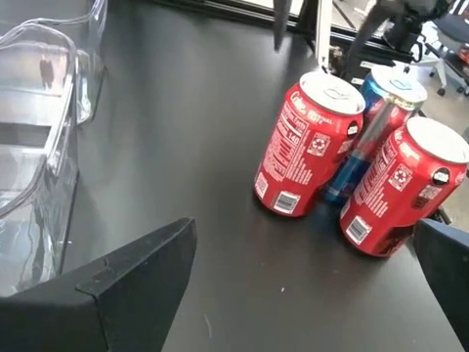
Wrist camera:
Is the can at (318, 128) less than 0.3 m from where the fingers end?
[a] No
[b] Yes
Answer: b
